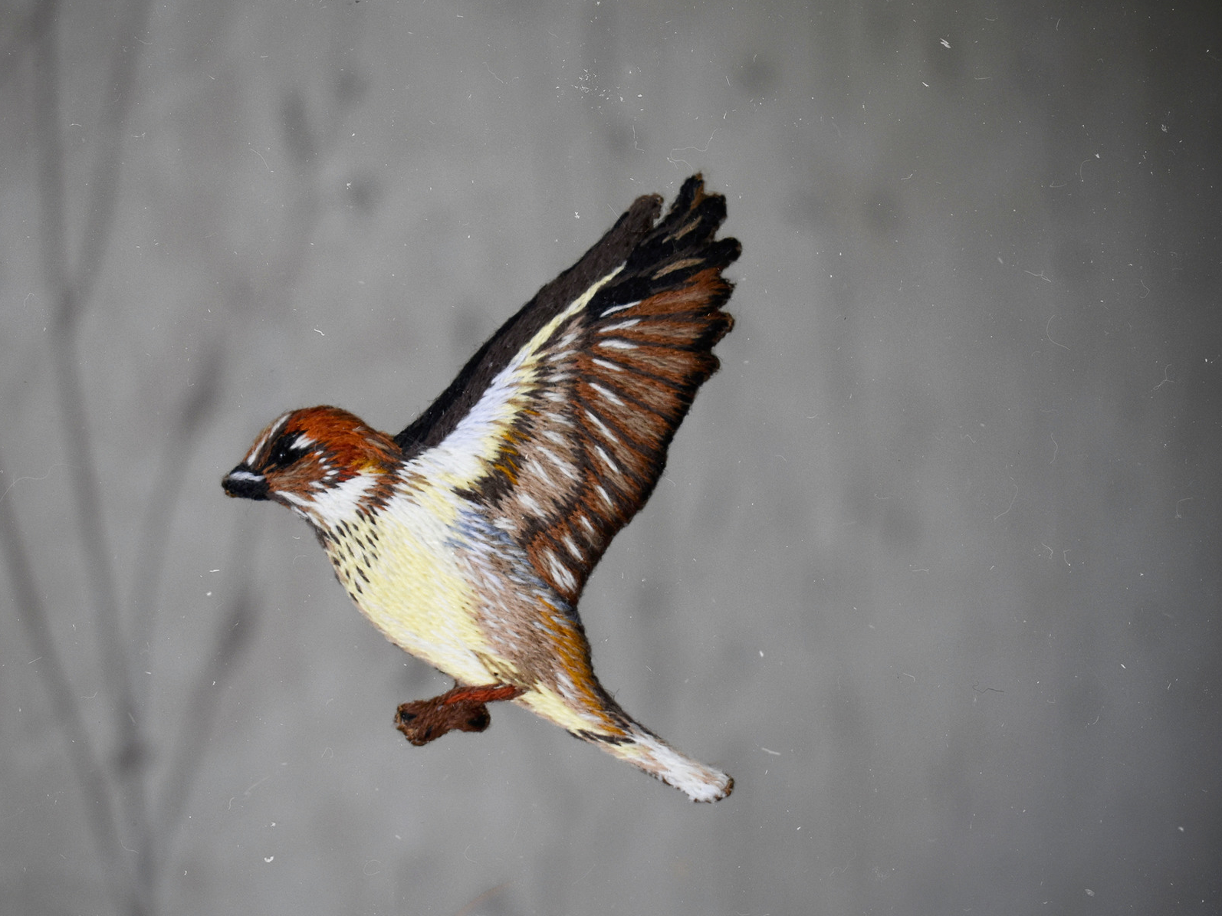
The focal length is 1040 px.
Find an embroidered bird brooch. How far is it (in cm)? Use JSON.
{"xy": [521, 481], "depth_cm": 13.1}
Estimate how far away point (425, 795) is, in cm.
14.0
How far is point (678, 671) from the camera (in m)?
0.144
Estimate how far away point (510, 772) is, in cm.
14.1
